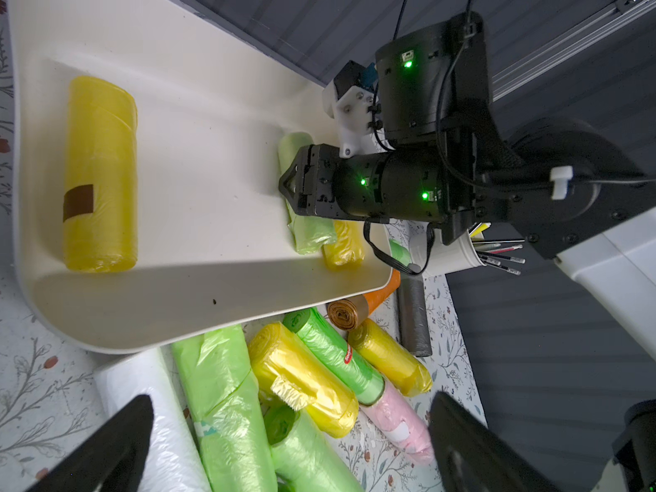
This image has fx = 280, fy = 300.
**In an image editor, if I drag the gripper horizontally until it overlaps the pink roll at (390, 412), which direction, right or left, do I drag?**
right

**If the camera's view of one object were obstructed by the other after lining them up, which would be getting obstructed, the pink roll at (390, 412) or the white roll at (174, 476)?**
the pink roll

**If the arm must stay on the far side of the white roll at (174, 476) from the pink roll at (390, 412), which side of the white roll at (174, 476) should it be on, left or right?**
left

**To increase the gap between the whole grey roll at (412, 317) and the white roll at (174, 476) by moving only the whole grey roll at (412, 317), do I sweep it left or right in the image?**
right

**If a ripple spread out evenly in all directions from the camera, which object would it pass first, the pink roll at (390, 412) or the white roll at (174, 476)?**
the white roll

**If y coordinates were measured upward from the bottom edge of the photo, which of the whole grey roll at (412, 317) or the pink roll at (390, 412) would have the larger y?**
the whole grey roll

